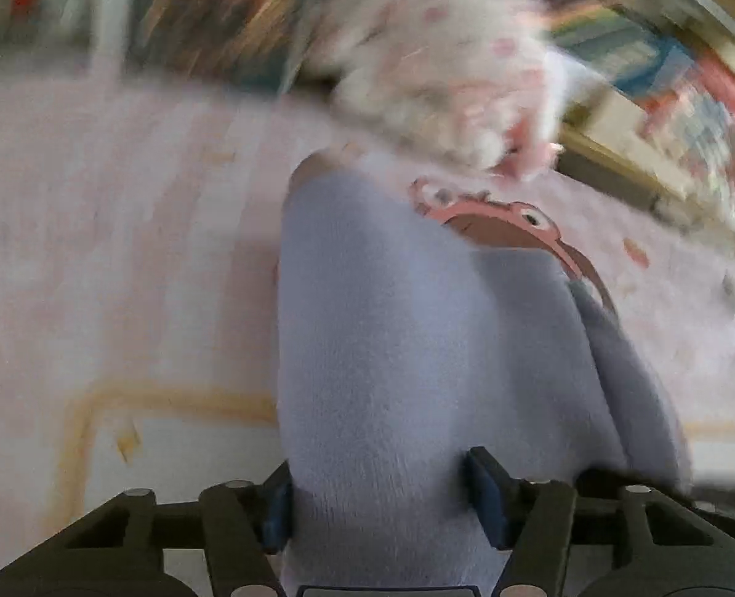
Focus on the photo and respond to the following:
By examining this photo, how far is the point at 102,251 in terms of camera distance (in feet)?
0.59

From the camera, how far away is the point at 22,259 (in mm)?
159

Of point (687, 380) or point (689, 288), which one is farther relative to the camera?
point (689, 288)

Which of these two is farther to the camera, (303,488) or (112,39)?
(112,39)

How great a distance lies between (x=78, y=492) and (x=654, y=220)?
2.196 ft

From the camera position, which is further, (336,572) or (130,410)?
(130,410)

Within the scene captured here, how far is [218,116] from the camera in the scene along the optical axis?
0.870 feet

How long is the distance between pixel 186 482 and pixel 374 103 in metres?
0.32

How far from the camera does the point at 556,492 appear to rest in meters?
0.09

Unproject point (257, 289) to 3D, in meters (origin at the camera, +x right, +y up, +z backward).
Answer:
(-0.050, 0.005, -0.207)

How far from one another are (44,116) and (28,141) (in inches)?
0.94

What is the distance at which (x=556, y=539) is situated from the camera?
68 millimetres

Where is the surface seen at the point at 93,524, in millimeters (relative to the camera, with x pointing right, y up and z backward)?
(-56, -43, -71)

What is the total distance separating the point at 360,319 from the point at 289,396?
3.0 cm

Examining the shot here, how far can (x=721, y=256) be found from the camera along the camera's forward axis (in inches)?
23.14

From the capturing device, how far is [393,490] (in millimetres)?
106

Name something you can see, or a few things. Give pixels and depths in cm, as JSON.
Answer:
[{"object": "folded lavender cloth", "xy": [426, 345], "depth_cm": 13.9}]

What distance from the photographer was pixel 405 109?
366mm
